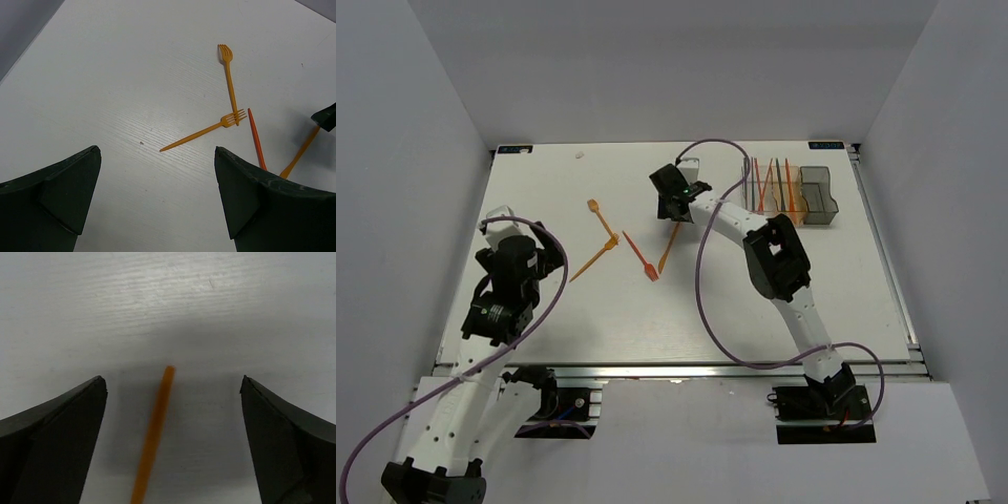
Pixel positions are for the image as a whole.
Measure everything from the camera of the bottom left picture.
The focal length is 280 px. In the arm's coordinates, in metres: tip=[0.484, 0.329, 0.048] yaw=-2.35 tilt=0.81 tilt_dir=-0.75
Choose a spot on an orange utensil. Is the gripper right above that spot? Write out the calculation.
Orange utensil: at (151, 448)
Spot straight below the gripper: (176, 376)
Gap right in the picture ≈ -0.016 m
Gap up in the picture ≈ -0.048 m
Picture right, in the arm's axes = (cos(yaw), sin(yaw)) = (cos(-2.35), sin(-2.35)) = (-0.703, -0.711)
Picture up, in the arm's axes = (-sin(yaw), cos(yaw)) = (0.711, -0.703)
Move = gap right × picture right + gap up × picture up = -0.016 × (-0.703, -0.711) + (-0.048) × (0.711, -0.703) = (-0.023, 0.045) m
Target = tip + move = (0.484, 0.329) + (-0.023, 0.045) = (0.461, 0.374) m
Distance to move = √((-0.023)² + 0.045²) = 0.051 m
Lined up (within 0.02 m)? 0.051 ≥ 0.02, so no
